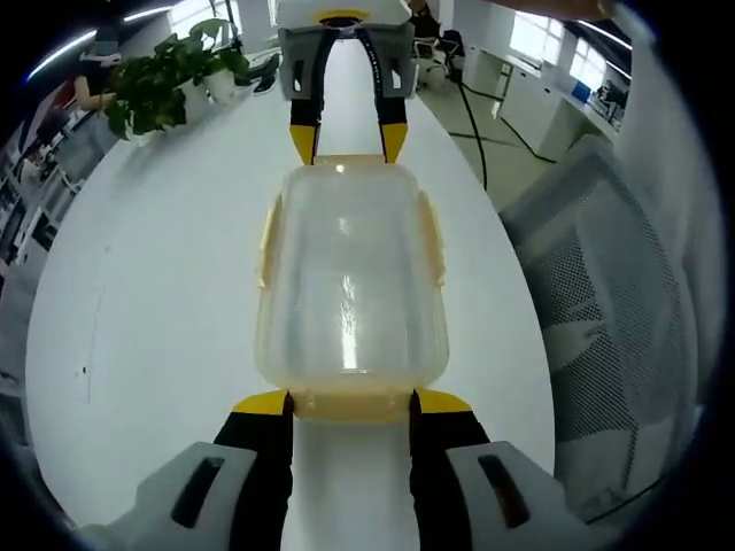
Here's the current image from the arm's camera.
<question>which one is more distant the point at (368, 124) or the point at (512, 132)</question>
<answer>the point at (512, 132)</answer>
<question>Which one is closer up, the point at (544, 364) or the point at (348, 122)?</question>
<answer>the point at (544, 364)</answer>
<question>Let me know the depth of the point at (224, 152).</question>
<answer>0.324 m</answer>
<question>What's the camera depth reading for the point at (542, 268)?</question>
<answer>0.240 m</answer>
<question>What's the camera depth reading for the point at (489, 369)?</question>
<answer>0.184 m</answer>
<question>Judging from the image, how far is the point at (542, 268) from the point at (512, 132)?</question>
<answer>2.662 m</answer>
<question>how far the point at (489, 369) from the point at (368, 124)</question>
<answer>0.388 m</answer>
